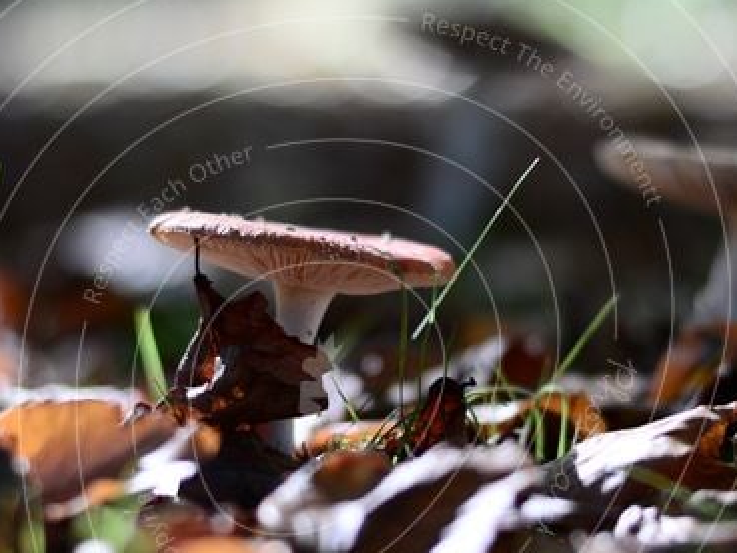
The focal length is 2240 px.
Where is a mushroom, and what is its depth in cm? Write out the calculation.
Pixel: (303, 267)
Endpoints: (151, 235), (447, 279)
Size in pixels = √((447 - 151)² + (279 - 235)²) = 299 px
Physical size ≈ 7.3 cm
Distance from the camera = focal length · physical size / size in pixels = 2240 · 7.3 / 299 = 54.7 cm
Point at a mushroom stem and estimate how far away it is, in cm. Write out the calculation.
Pixel: (305, 329)
Endpoints: (279, 449), (303, 289)
Size in pixels = √((303 - 279)² + (449 - 289)²) = 162 px
Physical size ≈ 4.1 cm
Distance from the camera = focal length · physical size / size in pixels = 2240 · 4.1 / 162 = 56.7 cm
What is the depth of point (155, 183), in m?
0.75
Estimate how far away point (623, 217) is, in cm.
73.7
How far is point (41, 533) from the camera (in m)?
0.50
